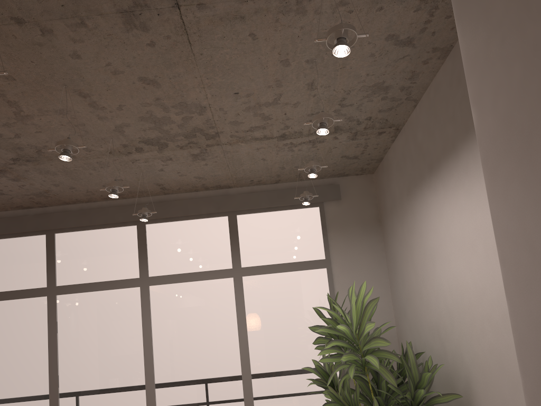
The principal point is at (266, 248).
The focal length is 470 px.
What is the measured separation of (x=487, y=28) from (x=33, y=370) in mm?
5238

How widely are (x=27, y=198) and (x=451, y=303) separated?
4.23m

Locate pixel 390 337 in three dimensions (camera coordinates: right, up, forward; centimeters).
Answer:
(131, -94, 494)

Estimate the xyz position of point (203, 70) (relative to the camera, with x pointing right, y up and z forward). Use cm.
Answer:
(-39, 108, 284)

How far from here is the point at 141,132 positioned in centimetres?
361

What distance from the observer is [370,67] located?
299 cm

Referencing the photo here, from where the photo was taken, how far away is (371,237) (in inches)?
202

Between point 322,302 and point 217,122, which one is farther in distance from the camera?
point 322,302

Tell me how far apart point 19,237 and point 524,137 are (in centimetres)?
538

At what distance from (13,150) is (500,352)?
376 cm

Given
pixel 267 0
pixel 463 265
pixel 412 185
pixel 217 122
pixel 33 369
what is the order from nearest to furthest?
pixel 267 0
pixel 463 265
pixel 217 122
pixel 412 185
pixel 33 369

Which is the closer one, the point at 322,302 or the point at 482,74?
the point at 482,74

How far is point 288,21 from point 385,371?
7.52 ft

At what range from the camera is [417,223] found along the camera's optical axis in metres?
3.88

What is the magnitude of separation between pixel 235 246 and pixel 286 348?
4.04 feet

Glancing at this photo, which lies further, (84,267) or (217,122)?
(84,267)

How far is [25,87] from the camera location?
283 cm

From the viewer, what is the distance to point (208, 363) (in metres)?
4.93

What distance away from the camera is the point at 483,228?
106 inches

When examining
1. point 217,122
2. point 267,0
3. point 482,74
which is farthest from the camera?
point 217,122

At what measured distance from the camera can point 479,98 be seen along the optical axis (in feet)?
3.63

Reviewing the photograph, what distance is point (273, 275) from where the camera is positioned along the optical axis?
507 centimetres

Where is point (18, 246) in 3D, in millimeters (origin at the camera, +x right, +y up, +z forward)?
(-2762, 25, 5185)
